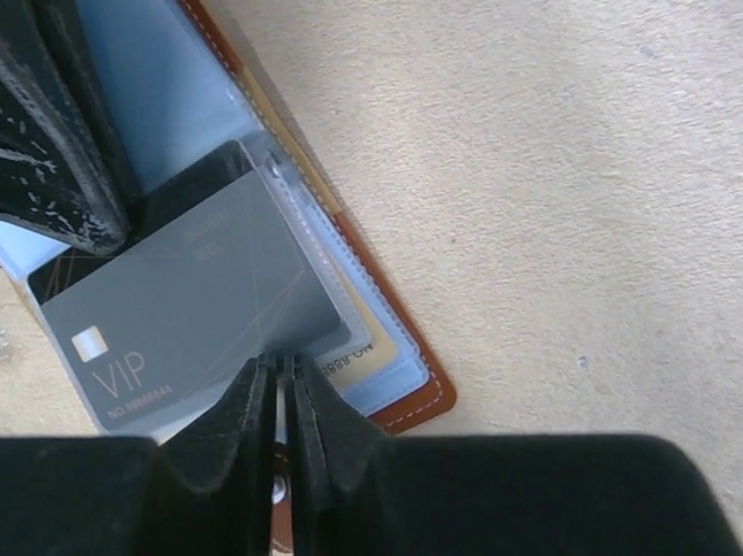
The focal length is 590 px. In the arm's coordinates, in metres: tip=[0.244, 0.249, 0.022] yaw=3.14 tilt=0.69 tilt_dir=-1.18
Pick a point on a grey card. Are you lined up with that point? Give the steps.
Grey card: pixel (210, 294)
Where the gripper would land if it went straight down: (288, 338)
Offset right in the image ≈ -0.022 m
Offset up in the image ≈ 0.011 m
Image right, in the arm's axes = (cos(yaw), sin(yaw)) = (cos(3.14), sin(3.14)) = (-1.000, 0.002)
Image up, in the arm's axes = (-sin(yaw), cos(yaw)) = (-0.002, -1.000)
Move = offset right × image right + offset up × image up = -0.022 × (-1.000, 0.002) + 0.011 × (-0.002, -1.000) = (0.022, -0.011) m
Target = tip + move = (0.244, 0.249) + (0.022, -0.011) = (0.266, 0.238) m
Length of the move = √(0.022² + (-0.011)²) = 0.025 m
Lined up (within 0.02 m)? 0.025 ≥ 0.02, so no
